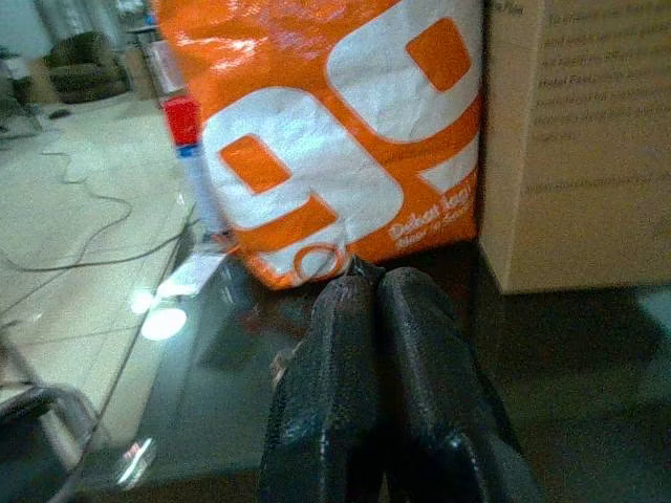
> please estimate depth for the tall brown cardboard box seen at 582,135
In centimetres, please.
Around 31 centimetres
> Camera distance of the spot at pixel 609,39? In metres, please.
Around 0.28 metres
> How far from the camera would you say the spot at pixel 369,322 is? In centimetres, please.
Around 8 centimetres
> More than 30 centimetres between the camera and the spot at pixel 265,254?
Yes
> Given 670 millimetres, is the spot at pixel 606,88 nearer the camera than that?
Yes
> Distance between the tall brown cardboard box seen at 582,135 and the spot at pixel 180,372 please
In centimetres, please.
Around 40 centimetres
